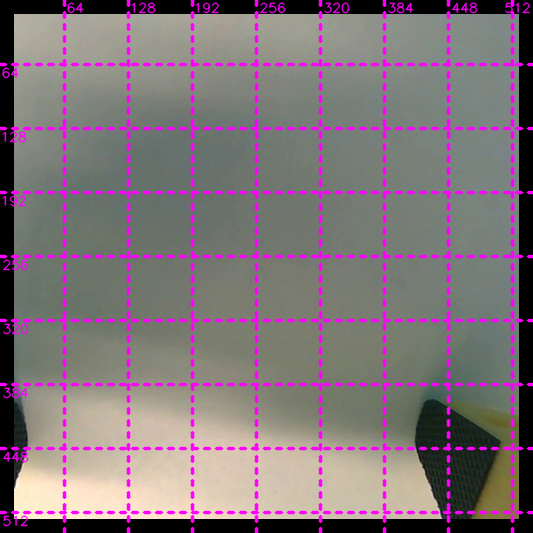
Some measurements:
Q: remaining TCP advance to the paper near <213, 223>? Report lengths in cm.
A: 1.1 cm
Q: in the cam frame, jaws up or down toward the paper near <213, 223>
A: Up
